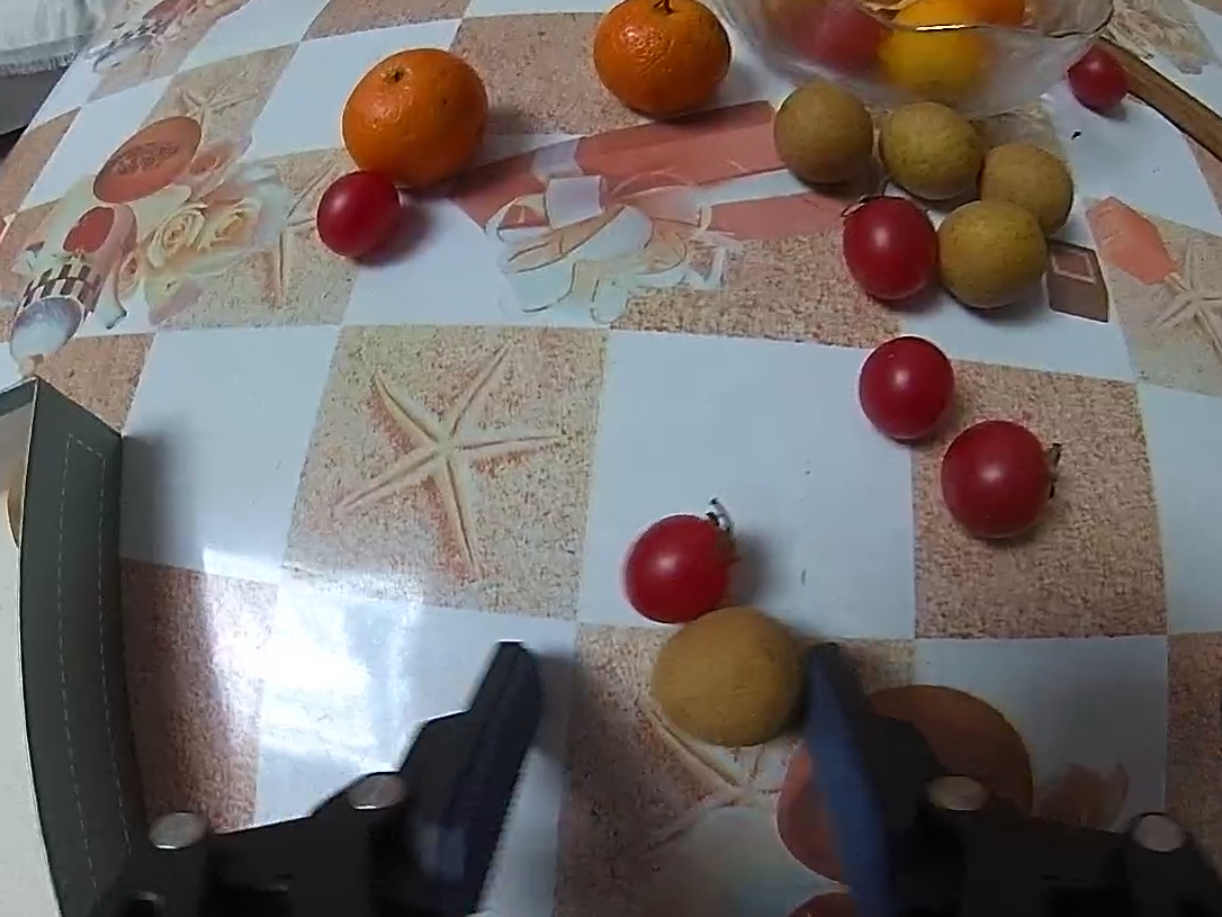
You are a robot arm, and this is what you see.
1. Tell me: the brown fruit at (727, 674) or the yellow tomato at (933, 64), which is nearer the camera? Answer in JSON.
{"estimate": "brown fruit"}
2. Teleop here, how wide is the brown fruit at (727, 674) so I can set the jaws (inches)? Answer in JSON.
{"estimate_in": 1.0}
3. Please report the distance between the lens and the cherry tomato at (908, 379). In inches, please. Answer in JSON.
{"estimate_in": 5.0}
